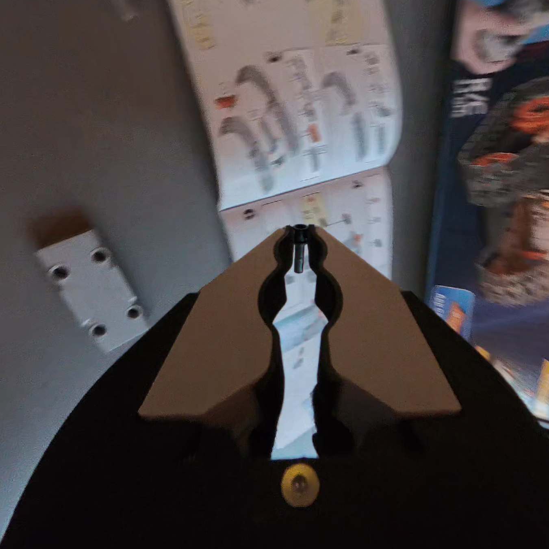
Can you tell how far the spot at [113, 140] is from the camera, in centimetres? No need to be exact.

15 centimetres

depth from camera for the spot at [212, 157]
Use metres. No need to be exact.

0.17 metres

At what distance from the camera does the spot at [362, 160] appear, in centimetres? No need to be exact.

21 centimetres

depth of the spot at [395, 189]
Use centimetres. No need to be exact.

24 centimetres

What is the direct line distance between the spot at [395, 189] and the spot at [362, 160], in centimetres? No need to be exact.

5 centimetres

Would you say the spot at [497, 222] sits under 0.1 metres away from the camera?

No

